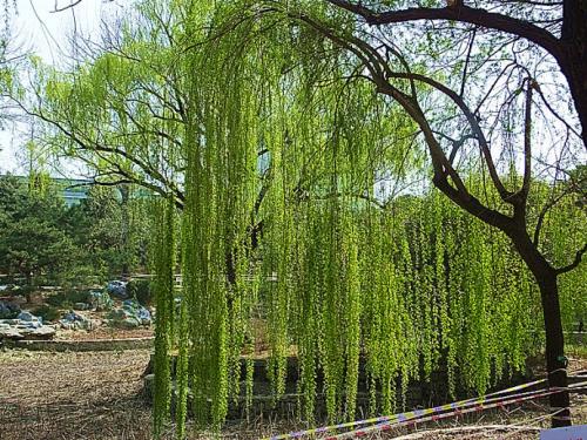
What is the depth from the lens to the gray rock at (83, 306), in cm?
1382.0
